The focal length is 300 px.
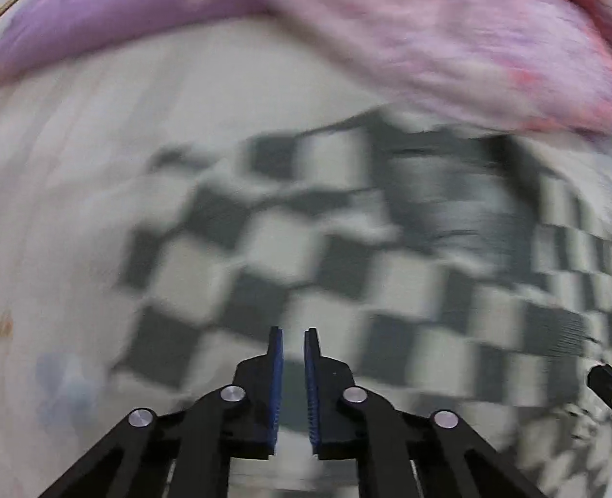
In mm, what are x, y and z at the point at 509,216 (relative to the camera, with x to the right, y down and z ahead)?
(205, -35, 247)

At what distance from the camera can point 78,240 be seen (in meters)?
0.21

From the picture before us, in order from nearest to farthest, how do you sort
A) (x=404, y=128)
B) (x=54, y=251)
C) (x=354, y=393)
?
(x=354, y=393) → (x=54, y=251) → (x=404, y=128)

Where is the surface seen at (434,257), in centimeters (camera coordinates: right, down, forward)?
(10.5, 0.6, 22.4)

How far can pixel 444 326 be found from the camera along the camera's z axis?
0.20 m

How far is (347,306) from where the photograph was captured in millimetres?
205

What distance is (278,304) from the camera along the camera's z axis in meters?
0.20

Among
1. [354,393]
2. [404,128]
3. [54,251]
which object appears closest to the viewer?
[354,393]

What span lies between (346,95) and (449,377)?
0.918 feet

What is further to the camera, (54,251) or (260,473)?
(54,251)

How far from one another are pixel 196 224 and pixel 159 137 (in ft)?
0.37

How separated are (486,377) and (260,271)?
0.660 feet

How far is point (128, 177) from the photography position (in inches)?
9.14

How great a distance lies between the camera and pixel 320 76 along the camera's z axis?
0.947 feet

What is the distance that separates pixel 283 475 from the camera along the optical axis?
15.9 centimetres

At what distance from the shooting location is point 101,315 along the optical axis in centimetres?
18.8

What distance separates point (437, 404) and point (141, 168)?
1.045ft

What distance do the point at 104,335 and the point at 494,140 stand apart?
417mm

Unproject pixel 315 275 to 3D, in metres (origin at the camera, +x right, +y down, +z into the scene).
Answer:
(0.007, 0.019, 0.211)

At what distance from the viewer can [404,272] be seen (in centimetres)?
21.7

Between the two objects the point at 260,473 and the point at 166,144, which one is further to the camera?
the point at 166,144

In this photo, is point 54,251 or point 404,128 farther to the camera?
point 404,128

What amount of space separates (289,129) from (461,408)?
11.03 inches
